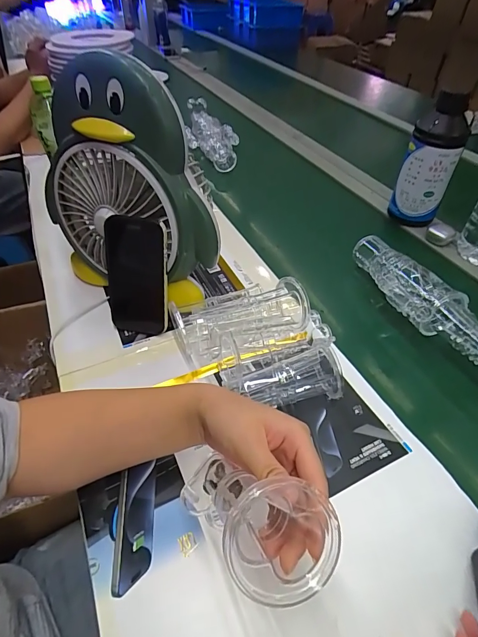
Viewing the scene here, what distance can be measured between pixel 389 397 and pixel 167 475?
323mm

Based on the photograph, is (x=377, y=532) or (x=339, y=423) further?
(x=339, y=423)

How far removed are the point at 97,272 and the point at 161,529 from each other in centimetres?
36.7

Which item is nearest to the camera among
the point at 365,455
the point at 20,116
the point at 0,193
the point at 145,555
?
the point at 145,555

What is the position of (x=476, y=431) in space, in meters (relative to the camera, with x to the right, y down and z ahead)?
(0.302, 0.144, 0.470)

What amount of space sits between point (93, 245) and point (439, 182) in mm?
579

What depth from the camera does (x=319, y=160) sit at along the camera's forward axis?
1086 mm

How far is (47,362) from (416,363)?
703mm

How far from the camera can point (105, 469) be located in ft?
1.101

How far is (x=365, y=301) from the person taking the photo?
59.7cm

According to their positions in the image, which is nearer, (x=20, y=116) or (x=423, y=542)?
(x=423, y=542)

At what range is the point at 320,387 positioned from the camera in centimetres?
41.5

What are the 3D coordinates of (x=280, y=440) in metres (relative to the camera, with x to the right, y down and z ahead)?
(0.030, 0.089, 0.272)

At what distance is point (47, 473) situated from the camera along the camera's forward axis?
32.5 cm

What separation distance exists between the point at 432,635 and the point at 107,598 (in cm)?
25.6

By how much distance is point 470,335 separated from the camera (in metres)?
0.448

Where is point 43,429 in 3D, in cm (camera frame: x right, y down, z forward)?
(-17.7, 10.1, 33.5)

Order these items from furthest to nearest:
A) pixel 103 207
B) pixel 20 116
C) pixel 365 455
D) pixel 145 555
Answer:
1. pixel 20 116
2. pixel 103 207
3. pixel 365 455
4. pixel 145 555

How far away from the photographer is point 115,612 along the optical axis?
0.966ft

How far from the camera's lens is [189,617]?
292mm

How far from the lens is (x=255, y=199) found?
1285mm

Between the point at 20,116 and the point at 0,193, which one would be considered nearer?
the point at 20,116

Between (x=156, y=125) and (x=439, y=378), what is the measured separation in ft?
1.548
